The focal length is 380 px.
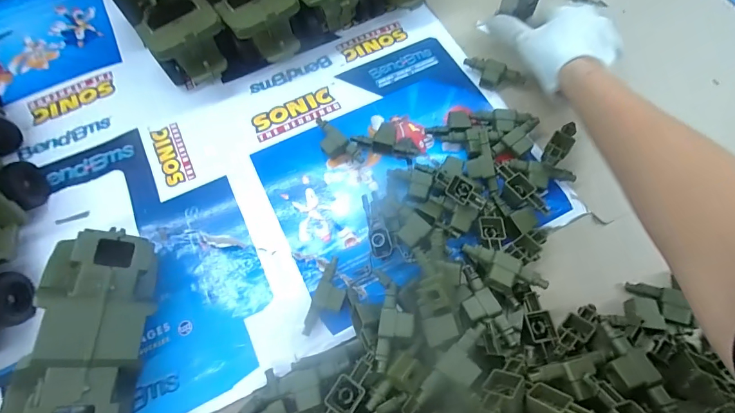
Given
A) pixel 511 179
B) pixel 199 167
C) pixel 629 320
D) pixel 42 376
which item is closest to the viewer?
pixel 42 376

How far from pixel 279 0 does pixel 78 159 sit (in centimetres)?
26.6

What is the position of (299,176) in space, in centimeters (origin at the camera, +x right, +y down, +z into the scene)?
(-6.9, -3.0, 38.7)

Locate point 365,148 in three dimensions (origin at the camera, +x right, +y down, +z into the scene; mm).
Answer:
(-2, -60, 394)

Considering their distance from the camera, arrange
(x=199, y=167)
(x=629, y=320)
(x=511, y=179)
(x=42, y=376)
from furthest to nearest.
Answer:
(x=199, y=167) > (x=511, y=179) > (x=629, y=320) > (x=42, y=376)

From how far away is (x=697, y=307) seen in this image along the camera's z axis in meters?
0.22

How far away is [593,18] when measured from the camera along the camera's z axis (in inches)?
15.57

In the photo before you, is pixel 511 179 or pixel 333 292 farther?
pixel 511 179

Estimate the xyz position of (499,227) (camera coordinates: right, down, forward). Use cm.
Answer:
(11.6, 1.8, 33.4)

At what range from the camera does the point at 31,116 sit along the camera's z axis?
1.382ft

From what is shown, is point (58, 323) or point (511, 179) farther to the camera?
point (511, 179)

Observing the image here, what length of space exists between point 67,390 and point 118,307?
5.7 centimetres

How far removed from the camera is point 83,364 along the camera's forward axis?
0.26 meters

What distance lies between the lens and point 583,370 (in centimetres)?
25.5

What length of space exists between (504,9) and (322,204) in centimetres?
32.3

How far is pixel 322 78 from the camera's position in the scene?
0.44 meters

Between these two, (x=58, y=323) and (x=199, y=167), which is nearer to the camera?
(x=58, y=323)

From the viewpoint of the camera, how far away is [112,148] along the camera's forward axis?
1.336 feet

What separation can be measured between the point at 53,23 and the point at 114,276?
40.7 cm

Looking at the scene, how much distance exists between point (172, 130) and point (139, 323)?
220 millimetres

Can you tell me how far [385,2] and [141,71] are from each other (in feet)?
0.98

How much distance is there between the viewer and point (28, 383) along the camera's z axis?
0.25 meters

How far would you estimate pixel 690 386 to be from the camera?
25.7cm
